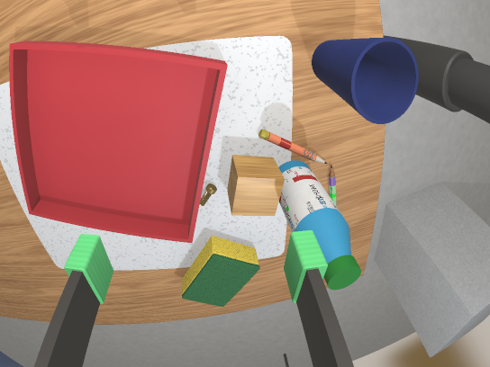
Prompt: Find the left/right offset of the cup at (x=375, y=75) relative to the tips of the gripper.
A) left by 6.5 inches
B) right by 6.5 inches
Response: B

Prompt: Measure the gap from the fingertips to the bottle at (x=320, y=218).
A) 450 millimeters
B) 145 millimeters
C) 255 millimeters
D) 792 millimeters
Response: B

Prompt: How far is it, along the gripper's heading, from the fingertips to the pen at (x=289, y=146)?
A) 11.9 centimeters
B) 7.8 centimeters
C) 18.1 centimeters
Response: C

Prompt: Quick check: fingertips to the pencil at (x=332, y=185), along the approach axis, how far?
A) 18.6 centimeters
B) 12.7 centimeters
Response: A

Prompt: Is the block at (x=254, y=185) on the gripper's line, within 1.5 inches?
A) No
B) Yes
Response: A

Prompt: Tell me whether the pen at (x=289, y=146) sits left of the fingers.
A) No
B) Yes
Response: A

